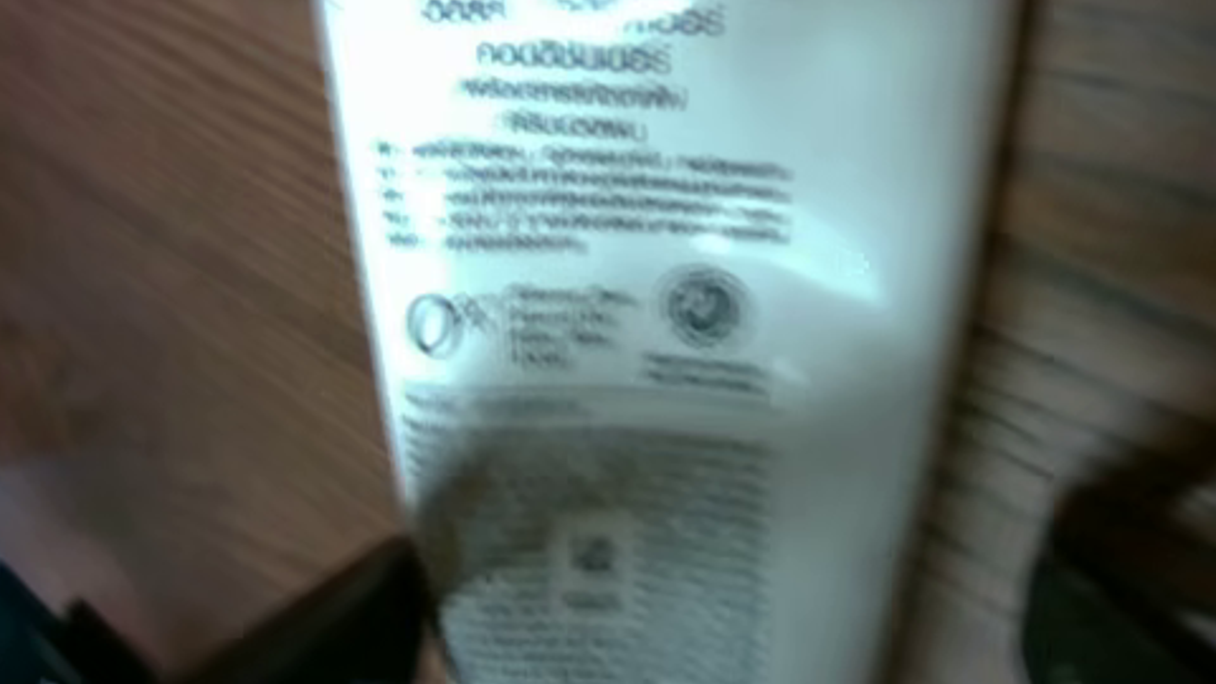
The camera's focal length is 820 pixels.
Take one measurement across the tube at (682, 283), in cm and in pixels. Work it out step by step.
Physical size ≈ 5.9 cm
Edges: (366, 283), (966, 283)
Size in the image = 966 − 366 = 600 px
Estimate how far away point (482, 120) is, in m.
0.071
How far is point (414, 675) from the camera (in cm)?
8.9
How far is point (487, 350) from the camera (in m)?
0.078
